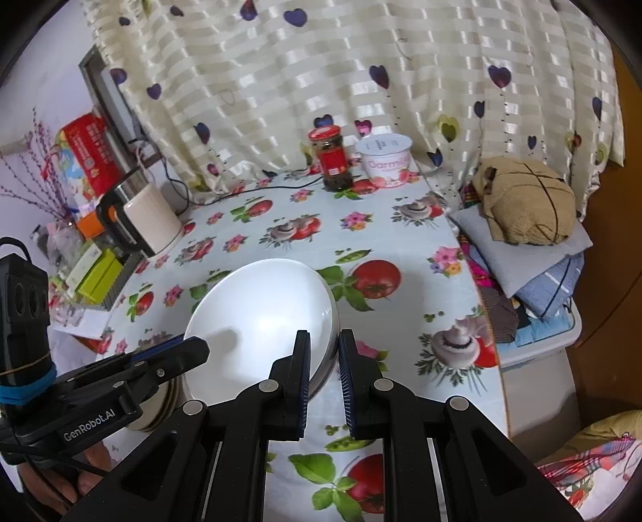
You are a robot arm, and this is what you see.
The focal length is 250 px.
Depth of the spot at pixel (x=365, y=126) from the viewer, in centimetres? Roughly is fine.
53 centimetres.
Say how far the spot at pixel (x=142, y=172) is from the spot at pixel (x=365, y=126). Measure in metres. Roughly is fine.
0.58 metres.
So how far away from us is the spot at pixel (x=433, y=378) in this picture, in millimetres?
221 millimetres.
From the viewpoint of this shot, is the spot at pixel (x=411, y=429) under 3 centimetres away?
Nope.
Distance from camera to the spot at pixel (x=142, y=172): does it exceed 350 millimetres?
Yep.
